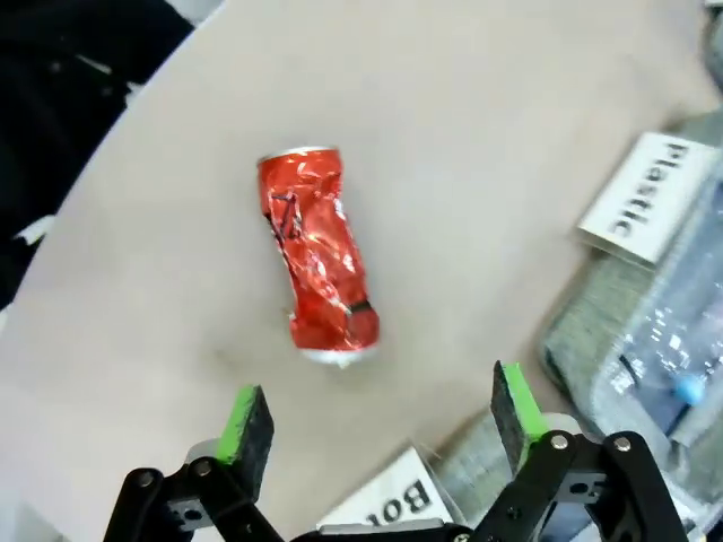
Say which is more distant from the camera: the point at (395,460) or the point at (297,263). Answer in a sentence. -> I'd go with the point at (395,460).
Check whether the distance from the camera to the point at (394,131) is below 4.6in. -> No.
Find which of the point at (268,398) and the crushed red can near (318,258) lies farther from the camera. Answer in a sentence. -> The point at (268,398) sits farther back.
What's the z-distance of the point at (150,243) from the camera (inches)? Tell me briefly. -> 10in from the camera.
